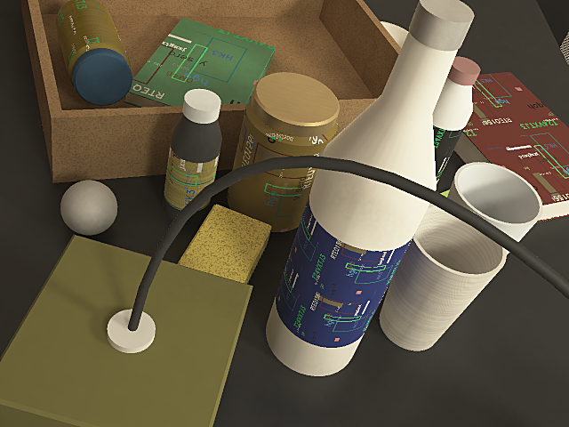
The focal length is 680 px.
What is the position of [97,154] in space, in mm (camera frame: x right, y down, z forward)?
(-170, -54, 616)

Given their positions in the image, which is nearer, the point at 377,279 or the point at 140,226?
the point at 377,279

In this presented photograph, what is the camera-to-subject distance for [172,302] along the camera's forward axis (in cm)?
42.8

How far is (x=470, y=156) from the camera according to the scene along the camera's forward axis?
0.774m

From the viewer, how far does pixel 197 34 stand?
2.698 ft

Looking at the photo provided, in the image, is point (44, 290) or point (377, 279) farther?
point (377, 279)

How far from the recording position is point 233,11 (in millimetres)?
896

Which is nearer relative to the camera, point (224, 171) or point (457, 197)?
point (457, 197)

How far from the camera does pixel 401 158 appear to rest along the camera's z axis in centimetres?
39.7

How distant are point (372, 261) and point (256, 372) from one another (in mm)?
148

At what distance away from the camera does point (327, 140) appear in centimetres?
57.2

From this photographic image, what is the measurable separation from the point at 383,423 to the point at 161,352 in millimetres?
206

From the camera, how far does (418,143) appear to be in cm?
39.7

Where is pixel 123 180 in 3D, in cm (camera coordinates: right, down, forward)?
(-15.4, -3.2, 64.5)

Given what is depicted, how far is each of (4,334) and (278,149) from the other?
0.838 ft

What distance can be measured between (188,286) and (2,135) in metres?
0.323

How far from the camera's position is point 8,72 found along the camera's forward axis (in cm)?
72.2
